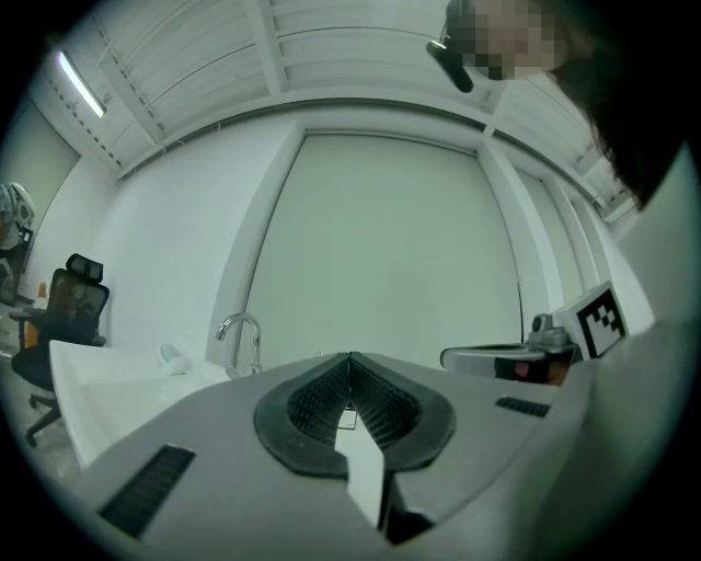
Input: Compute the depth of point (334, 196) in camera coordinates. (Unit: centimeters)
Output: 91.6cm.
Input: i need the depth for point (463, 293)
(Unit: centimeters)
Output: 74.1cm.
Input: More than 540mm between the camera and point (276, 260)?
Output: Yes.
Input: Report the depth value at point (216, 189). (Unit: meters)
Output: 0.752m.
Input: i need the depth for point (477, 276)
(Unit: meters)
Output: 0.768m.
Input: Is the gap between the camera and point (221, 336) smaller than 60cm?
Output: Yes.
